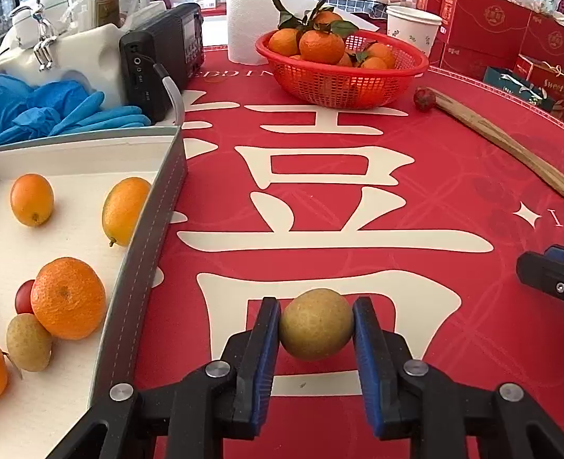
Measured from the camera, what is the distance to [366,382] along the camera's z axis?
0.08 meters

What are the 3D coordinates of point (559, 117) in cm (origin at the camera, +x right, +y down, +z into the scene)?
(134.0, -55.9, 107.5)

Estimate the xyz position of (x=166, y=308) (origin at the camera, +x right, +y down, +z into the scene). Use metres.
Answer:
(-0.057, 0.039, 0.149)

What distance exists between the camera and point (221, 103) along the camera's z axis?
0.29m

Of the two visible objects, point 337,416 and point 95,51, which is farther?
point 95,51

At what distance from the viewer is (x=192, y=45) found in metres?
0.31

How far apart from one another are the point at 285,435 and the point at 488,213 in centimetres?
18.7

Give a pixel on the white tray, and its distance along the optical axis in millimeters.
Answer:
(59, 161), 208 millimeters

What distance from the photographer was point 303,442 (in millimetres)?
107

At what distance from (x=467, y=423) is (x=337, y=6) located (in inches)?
63.09

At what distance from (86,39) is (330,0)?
1389mm

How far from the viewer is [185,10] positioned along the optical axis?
278mm

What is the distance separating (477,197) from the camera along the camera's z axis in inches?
7.91

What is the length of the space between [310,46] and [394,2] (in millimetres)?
1405

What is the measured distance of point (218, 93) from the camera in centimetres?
30.8

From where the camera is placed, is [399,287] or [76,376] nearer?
[76,376]

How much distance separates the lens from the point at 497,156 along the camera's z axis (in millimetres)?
238

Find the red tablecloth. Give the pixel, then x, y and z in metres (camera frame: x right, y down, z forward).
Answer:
(428, 161), at (0.113, -0.053, 0.229)

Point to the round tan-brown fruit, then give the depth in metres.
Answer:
(315, 323), 0.102 metres

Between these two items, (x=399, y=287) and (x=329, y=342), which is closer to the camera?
(x=329, y=342)
